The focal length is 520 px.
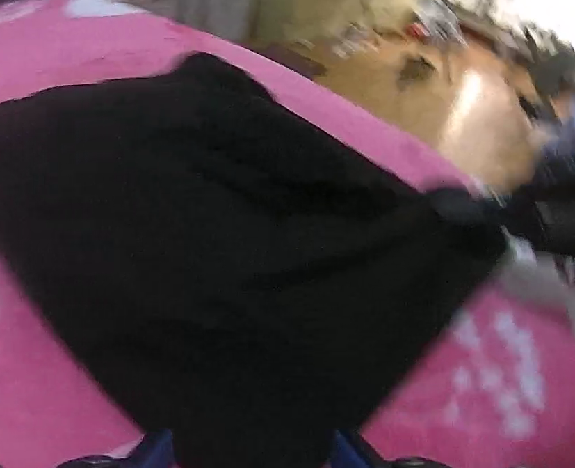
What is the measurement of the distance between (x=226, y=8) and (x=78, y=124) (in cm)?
143.7

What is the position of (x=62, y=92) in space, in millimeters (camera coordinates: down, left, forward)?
(-108, 161, 345)

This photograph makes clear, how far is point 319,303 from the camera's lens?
23.9 centimetres

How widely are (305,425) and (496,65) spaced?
2.747 m

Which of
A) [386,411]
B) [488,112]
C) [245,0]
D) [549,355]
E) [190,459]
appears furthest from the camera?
[488,112]

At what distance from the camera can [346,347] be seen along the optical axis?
0.225 metres

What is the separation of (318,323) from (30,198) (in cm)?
16.4

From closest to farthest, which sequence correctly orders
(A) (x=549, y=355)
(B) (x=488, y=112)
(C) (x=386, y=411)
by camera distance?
(C) (x=386, y=411), (A) (x=549, y=355), (B) (x=488, y=112)

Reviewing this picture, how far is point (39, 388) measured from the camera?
7.67 inches

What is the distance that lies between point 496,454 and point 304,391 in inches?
3.97

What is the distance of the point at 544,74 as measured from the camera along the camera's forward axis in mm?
1681

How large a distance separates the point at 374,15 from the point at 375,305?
220.9 centimetres

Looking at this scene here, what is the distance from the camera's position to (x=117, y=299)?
0.708 feet

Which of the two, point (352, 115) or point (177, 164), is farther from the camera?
point (352, 115)

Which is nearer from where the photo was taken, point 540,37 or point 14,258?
point 14,258

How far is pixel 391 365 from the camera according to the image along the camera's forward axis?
0.226 meters

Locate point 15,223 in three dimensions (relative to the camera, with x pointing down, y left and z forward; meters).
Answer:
(-0.009, 0.137, 0.238)

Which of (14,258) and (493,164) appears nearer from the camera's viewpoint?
(14,258)

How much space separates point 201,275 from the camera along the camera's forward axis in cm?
23.5

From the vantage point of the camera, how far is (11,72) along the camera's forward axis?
1.260 ft

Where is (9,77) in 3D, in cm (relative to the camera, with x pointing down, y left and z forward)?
(-13.9, 22.7, 37.6)

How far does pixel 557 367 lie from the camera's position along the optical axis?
26.6 centimetres

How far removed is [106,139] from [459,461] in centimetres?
26.4
